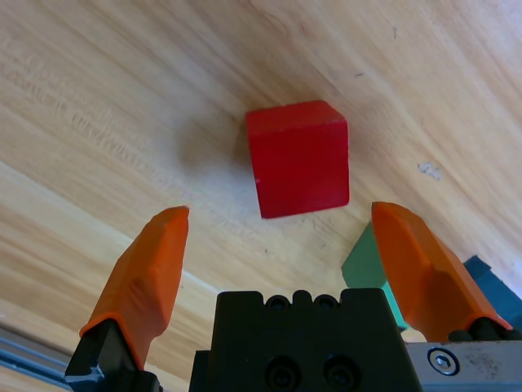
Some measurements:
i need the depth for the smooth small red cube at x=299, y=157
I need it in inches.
5.1 in
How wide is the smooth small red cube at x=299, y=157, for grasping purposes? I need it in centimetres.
3.9 cm
